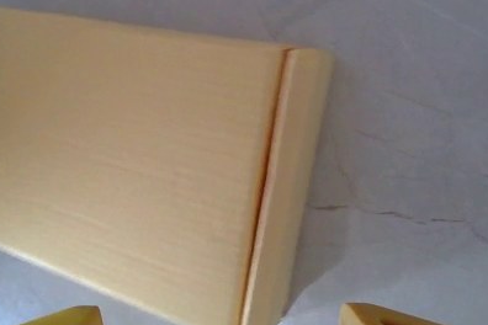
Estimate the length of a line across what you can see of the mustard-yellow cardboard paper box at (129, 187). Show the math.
True size ~ 10.1 cm
Opposite edges: (115, 297), (151, 29)
Size in the image = sqrt((151 - 115)**2 + (297 - 29)**2) = 270 px
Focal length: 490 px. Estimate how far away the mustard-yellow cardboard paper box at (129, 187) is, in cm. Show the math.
Depth = focal length * true size / size in the image = 490 * 10.1 / 270 = 18.3 cm
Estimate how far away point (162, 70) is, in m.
0.168
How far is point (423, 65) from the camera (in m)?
0.168
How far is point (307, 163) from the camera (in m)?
0.176
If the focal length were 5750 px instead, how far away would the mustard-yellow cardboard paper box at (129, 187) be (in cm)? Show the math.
Depth = focal length * true size / size in the image = 5750 * 10.1 / 270 = 215.1 cm
